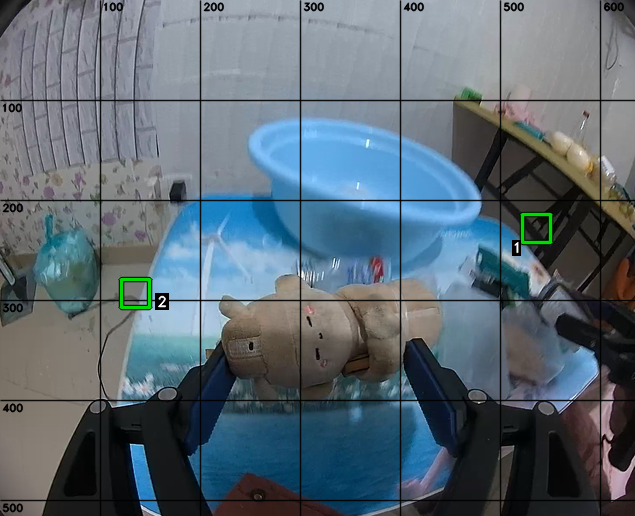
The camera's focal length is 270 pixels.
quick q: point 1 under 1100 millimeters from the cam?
Yes.

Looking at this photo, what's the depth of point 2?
790 millimeters.

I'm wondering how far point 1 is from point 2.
1332 millimeters.

